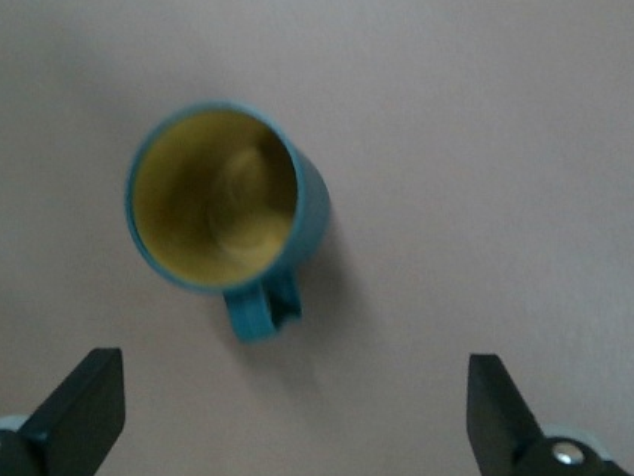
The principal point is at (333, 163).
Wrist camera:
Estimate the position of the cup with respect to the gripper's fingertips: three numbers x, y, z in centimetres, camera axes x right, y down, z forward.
(-5.3, -3.9, 18.6)
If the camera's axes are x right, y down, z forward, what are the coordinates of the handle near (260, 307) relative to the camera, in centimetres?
(-3.2, 6.3, 25.6)
